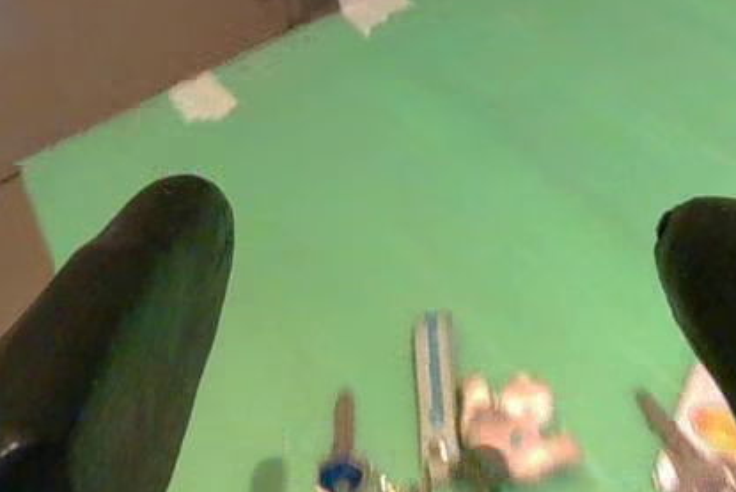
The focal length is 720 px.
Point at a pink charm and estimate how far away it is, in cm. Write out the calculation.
Pixel: (508, 423)
Opposite edges: (470, 446), (552, 405)
Apparent size = √((552 − 470)² + (446 − 405)²) = 92 px
True size ≈ 3.4 cm
Distance from the camera = focal length × true size / apparent size = 720 × 3.4 / 92 = 26.6 cm
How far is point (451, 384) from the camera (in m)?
0.285
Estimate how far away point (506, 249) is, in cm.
34.2
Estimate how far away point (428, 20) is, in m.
0.480
